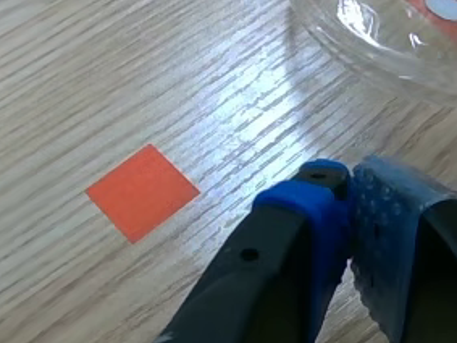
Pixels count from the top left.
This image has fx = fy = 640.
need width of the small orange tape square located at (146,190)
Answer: approx. 0.02 m
